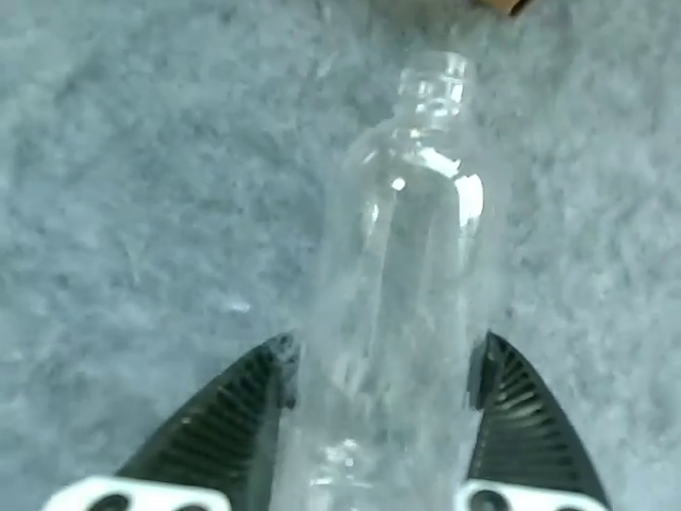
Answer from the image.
Please tell me the depth of the point at (466,96) as seen from the camera. Report lengths in millimeters. Number only. 138
distance camera the point at (317,30)
Report lengths in millimeters. Number only. 131
Estimate how far from the lens the point at (515,289) is. Report lengths in millimeters. Number only. 140
Along the viewing direction, how far away is the point at (88,103), in millimeters? Number only. 121
Give the 3D distance separating the point at (317,30) and the point at (466,96). Report lengths in millimeters. Number only. 46
Distance, the point at (88,103) to the point at (478,328), in millimeters? Number only. 116
the depth at the point at (270,289), in millimeters? Number only. 129
